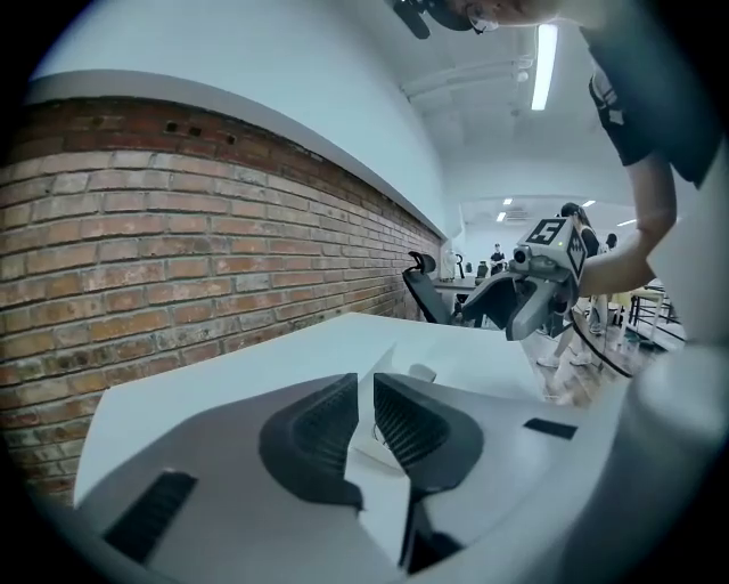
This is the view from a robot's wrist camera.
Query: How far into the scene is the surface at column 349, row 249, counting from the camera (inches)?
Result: The surface at column 349, row 249 is at a depth of 33.3 in.
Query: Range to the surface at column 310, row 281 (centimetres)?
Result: The surface at column 310, row 281 is at a depth of 66.6 cm.
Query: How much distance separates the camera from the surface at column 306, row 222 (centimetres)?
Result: The camera sees the surface at column 306, row 222 at a depth of 63.3 cm.
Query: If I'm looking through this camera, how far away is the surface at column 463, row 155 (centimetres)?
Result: Relative to the camera, the surface at column 463, row 155 sits at a depth of 212.6 cm.
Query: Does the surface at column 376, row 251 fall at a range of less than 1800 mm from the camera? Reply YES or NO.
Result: YES.
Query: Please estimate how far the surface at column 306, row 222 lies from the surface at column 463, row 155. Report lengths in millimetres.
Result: A string stretched from the surface at column 306, row 222 to the surface at column 463, row 155 would measure 3047 mm.
